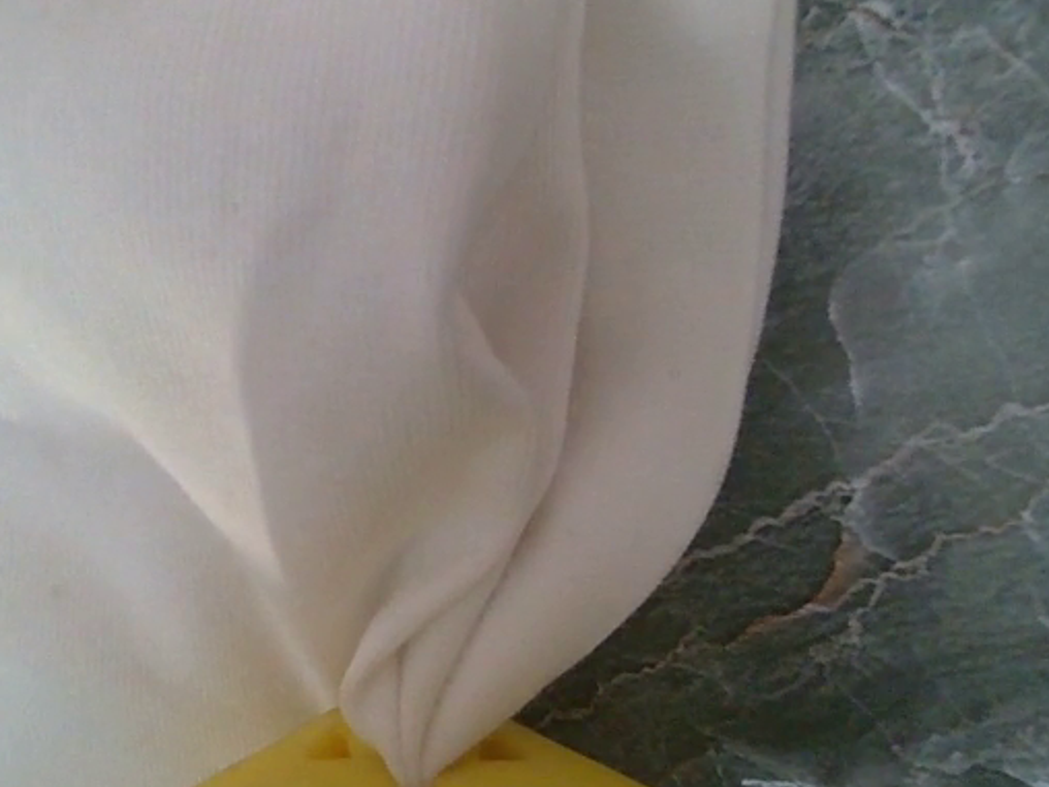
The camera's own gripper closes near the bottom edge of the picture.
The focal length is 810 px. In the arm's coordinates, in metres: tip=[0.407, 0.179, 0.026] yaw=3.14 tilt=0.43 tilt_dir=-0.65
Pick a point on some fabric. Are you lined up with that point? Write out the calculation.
Fabric: pixel (259, 331)
Spot straight below the gripper: (428, 751)
Gap right in the image: about -0.017 m
Gap up in the image: about 0.048 m
Image right, in the arm's axes = (cos(yaw), sin(yaw)) = (cos(3.14), sin(3.14)) = (-1.000, 0.002)
Image up, in the arm's axes = (-sin(yaw), cos(yaw)) = (-0.002, -1.000)
Move = gap right * image right + gap up * image up = -0.017 * (-1.000, 0.002) + 0.048 * (-0.002, -1.000) = (0.017, -0.048) m
Goal = tip + move = (0.407, 0.179) + (0.017, -0.048) = (0.424, 0.131) m
Length of the move = sqrt(0.017^2 + (-0.048)^2) = 0.051 m
Lined up (within 0.02 m)? 0.051 >= 0.02, so no
